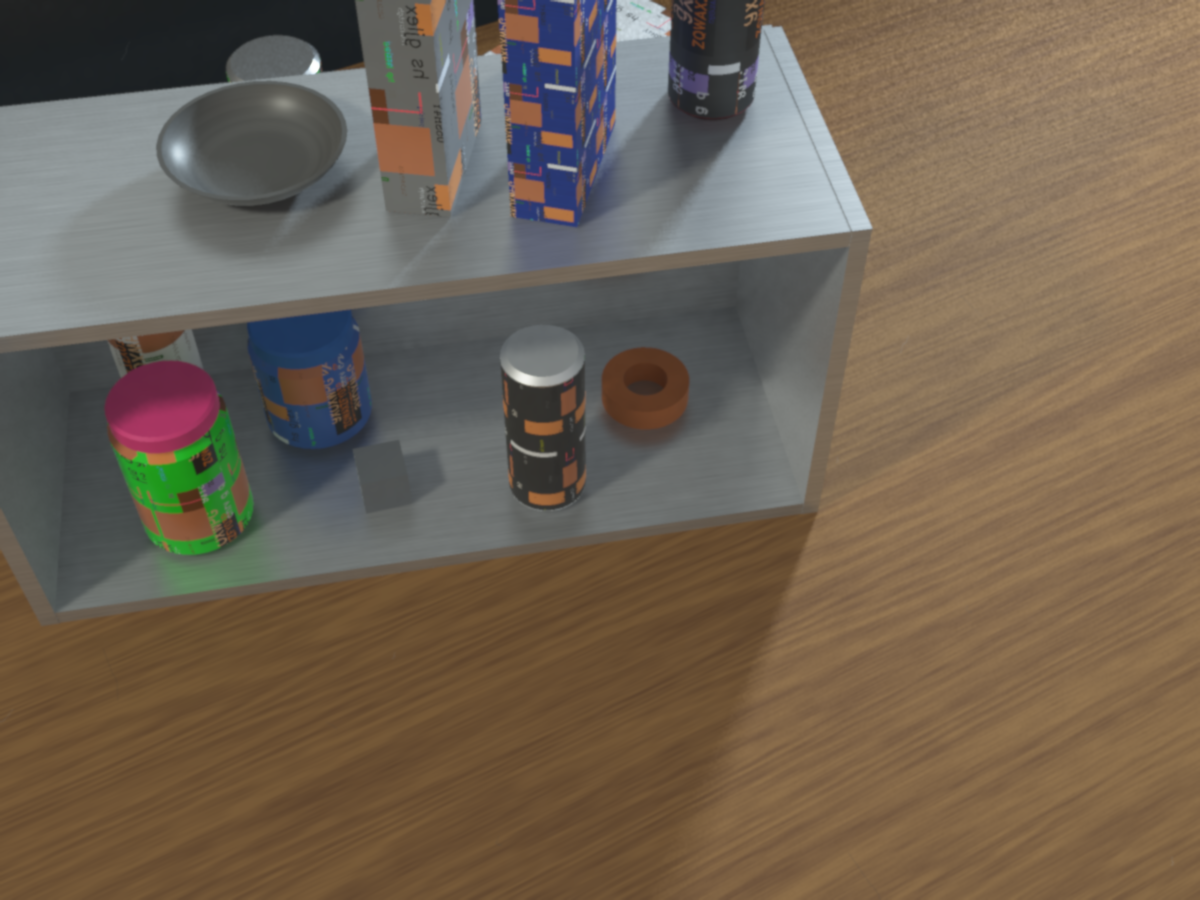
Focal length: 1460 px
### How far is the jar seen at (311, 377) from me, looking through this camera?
0.971 meters

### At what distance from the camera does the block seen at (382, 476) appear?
0.976 meters

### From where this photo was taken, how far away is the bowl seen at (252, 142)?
0.855 meters

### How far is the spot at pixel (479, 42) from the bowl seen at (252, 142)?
0.556 meters

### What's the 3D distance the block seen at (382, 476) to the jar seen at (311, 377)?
0.081 meters

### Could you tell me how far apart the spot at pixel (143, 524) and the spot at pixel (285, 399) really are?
0.124 meters

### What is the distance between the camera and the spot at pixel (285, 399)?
0.988 meters

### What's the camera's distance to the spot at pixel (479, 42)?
1.365 meters

